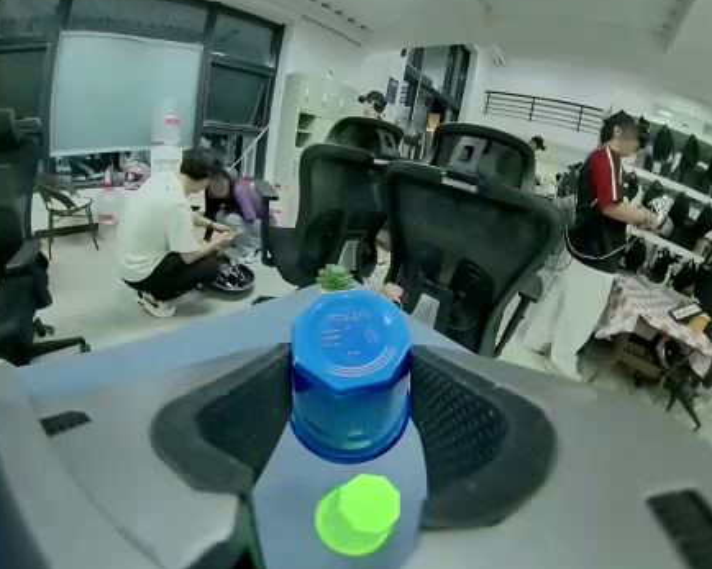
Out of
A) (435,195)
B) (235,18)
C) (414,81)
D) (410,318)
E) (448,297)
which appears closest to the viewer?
(410,318)

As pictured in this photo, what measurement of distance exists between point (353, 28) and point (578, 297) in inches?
161.81

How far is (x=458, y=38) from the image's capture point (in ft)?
6.248

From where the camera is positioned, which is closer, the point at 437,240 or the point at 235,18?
the point at 437,240

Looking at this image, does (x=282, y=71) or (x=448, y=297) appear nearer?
(x=448, y=297)

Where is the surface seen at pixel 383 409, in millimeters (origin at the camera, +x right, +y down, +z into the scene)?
(11, 53, 103)

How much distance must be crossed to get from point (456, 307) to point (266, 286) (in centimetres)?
138.3

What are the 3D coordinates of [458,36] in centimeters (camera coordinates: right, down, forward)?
(126.9, -284.7, 189.2)

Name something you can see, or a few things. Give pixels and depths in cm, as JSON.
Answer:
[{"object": "blue cup", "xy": [350, 376], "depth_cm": 9.5}]

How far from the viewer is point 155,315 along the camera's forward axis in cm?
124.3

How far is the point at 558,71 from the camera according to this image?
11.062 ft

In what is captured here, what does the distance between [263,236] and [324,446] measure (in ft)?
3.694

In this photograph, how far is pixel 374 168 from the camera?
30.36 inches

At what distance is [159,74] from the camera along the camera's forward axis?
63.66 inches

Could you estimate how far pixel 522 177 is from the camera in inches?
20.70

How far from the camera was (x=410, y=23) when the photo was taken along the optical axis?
82.52 inches

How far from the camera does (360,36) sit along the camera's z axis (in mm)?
2488

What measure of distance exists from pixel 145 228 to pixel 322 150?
39.55 inches
